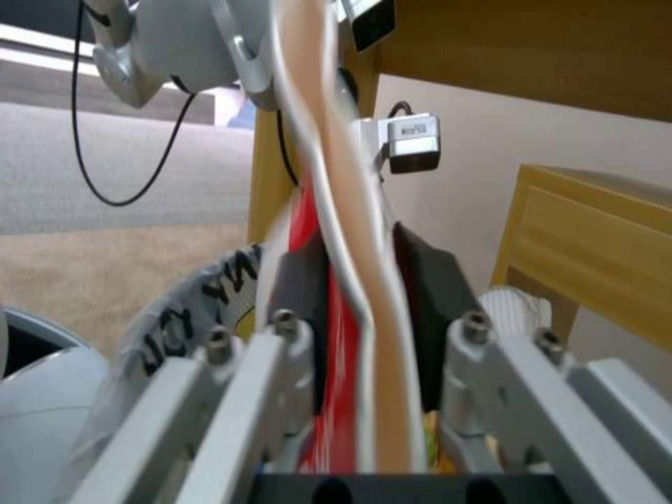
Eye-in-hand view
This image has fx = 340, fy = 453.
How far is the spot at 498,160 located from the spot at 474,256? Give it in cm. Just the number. 23.0
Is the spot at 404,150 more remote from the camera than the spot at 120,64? No.
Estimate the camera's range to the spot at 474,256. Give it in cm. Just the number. 106.4
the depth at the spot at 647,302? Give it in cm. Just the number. 30.9
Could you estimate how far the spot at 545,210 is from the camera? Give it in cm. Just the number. 37.7
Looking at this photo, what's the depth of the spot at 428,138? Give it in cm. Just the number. 26.7
